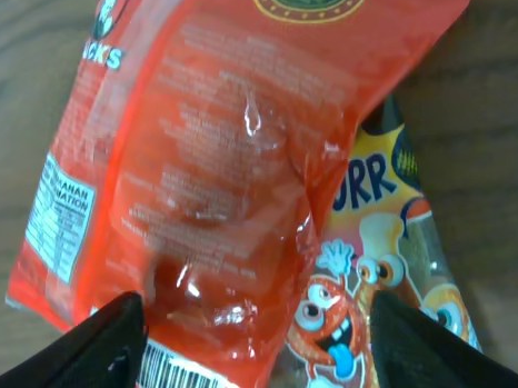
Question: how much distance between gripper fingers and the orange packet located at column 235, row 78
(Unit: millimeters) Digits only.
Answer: 61

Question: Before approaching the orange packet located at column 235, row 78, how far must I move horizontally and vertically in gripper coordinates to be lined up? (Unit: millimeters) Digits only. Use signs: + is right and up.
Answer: [-4, 59]

